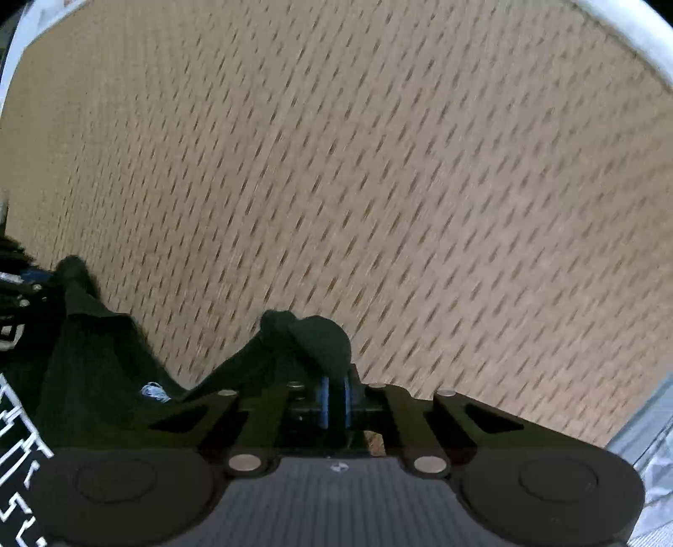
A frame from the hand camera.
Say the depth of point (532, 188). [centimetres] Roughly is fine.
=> ~14 centimetres
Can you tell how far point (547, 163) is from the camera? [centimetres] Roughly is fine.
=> ~13 centimetres
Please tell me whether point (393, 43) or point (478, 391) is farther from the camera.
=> Point (478, 391)
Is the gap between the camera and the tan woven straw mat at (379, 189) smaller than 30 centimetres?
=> Yes
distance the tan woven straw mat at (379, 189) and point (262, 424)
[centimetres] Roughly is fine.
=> ~14 centimetres
